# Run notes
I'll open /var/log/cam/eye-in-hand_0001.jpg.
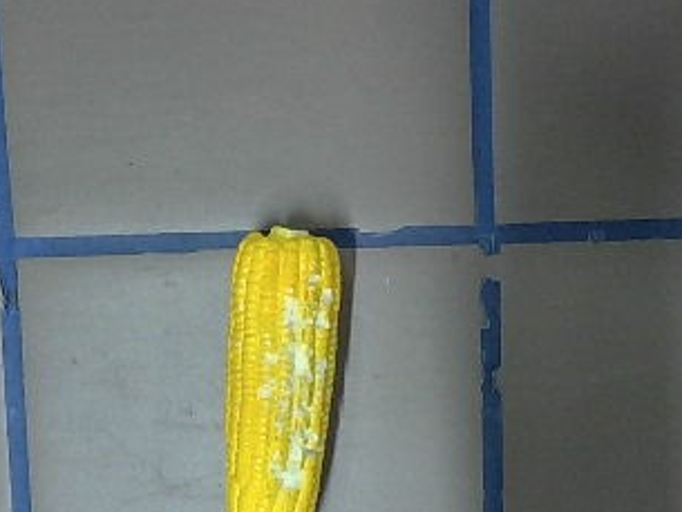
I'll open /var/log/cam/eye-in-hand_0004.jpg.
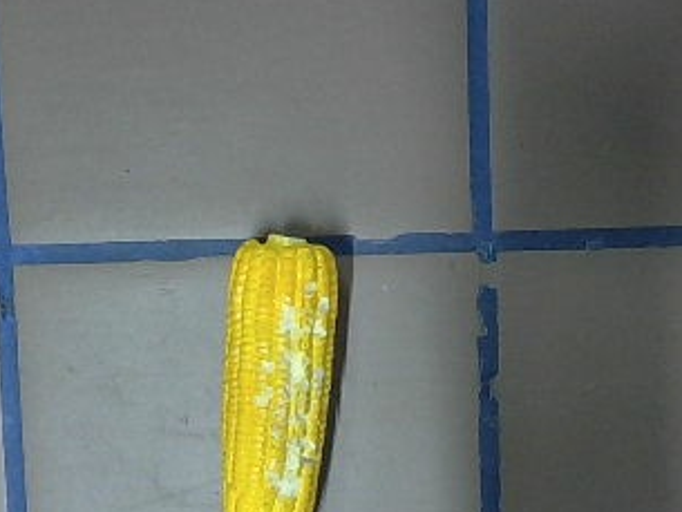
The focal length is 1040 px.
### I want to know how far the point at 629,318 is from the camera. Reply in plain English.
Measured from the camera, the point at 629,318 is 19.8 inches away.

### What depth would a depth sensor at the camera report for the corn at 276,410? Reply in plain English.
Relative to the camera, the corn at 276,410 sits at a depth of 18.3 inches.

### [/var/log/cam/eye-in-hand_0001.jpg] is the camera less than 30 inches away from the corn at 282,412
Yes

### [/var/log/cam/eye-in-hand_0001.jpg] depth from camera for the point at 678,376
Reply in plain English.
The camera sees the point at 678,376 at a depth of 19.9 inches.

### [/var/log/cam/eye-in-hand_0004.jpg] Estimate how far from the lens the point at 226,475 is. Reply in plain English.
Looking through the camera, the point at 226,475 is about 18.9 inches away.

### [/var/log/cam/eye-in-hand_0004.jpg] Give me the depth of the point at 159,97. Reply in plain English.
Looking through the camera, the point at 159,97 is about 19.9 inches away.

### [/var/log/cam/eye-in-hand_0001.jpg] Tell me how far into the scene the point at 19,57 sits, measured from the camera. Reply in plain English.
The z-distance from the camera to the point at 19,57 is 20.0 inches.

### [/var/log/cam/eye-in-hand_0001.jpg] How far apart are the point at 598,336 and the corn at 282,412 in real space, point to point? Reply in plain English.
Going straight from the point at 598,336 to the corn at 282,412 covers 6.3 inches.

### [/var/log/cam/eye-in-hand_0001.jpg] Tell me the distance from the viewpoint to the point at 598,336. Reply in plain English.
Along the camera's viewing axis, the point at 598,336 is 19.9 inches out.

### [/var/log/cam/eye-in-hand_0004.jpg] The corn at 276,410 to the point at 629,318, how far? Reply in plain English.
The Euclidean distance from the corn at 276,410 to the point at 629,318 measures 7.0 inches.

